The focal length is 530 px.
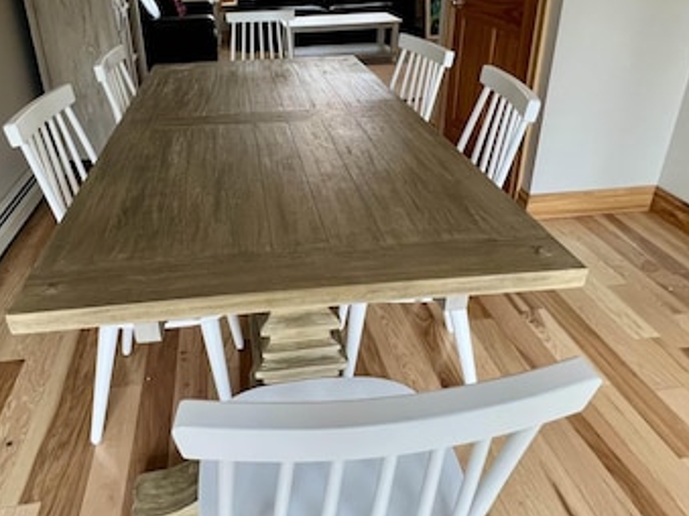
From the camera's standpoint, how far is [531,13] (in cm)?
227

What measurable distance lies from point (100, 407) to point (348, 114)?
3.39ft

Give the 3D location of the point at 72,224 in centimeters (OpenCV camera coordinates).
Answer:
(-50, -6, 93)

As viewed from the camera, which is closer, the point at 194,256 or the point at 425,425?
the point at 425,425

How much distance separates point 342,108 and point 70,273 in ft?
3.16

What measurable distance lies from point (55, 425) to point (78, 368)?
223 mm

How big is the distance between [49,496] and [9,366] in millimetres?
545

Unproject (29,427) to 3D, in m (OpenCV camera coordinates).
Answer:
(-0.88, 0.46, 1.48)

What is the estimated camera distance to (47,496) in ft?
4.33

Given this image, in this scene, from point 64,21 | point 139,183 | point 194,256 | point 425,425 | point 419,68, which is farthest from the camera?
point 64,21

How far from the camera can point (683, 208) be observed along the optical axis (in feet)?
8.27

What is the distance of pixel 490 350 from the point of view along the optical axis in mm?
1845

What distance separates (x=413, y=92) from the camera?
2026mm

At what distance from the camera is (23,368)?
166cm

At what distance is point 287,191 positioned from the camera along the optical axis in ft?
3.48

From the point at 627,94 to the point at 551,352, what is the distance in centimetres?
128

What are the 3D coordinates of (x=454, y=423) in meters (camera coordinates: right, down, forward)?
(0.09, 0.14, 0.52)

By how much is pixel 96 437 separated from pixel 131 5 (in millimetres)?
2697

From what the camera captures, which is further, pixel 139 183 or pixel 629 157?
pixel 629 157

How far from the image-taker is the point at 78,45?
8.03ft

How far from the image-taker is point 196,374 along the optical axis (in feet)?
5.51

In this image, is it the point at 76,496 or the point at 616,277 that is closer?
the point at 76,496

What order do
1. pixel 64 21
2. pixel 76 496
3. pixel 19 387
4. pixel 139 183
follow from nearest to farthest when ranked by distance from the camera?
pixel 139 183 → pixel 76 496 → pixel 19 387 → pixel 64 21
